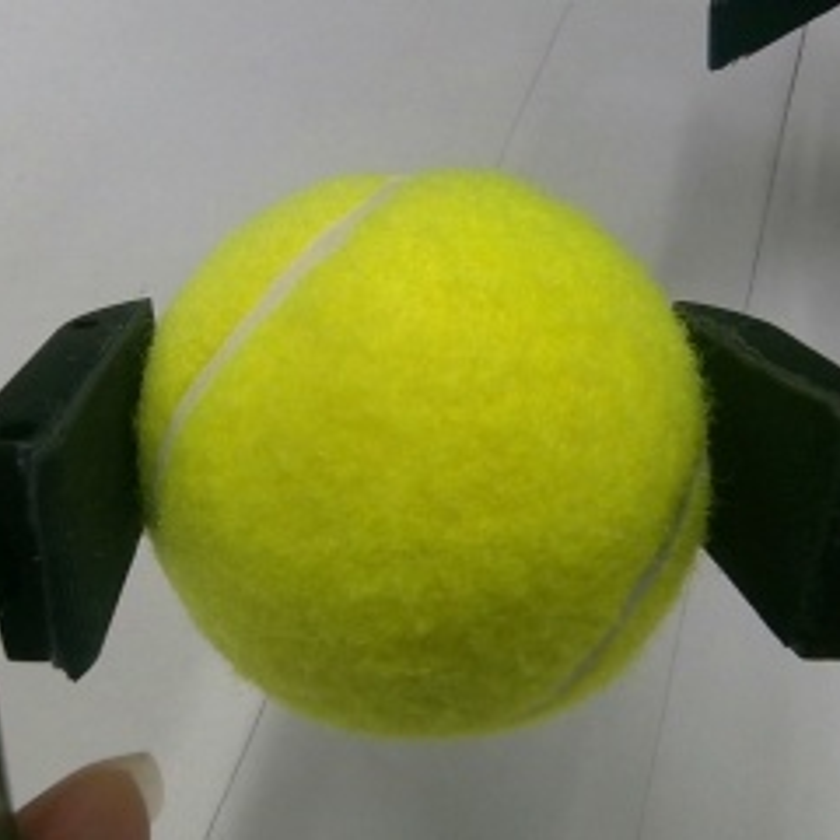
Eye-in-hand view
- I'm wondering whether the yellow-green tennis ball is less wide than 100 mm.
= Yes
